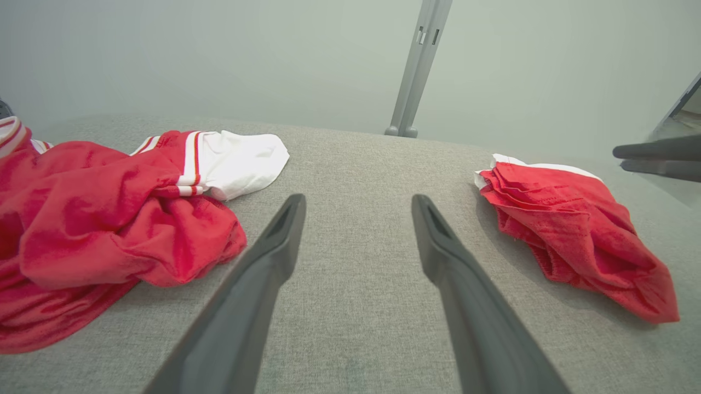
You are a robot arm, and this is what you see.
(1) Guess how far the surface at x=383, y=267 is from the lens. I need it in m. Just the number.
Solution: 0.213
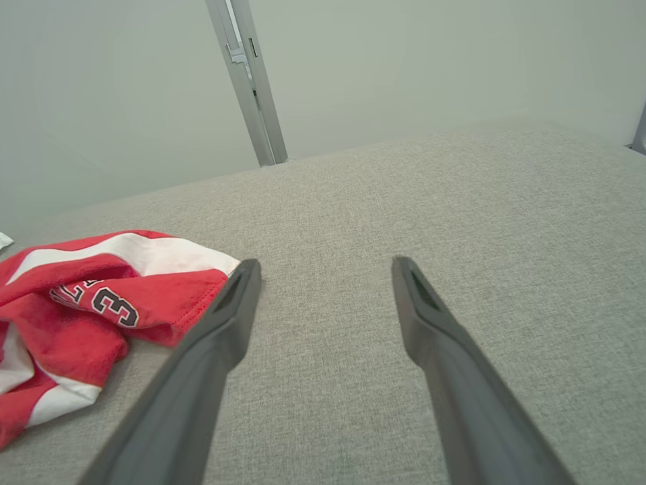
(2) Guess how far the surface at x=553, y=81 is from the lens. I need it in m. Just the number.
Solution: 0.737
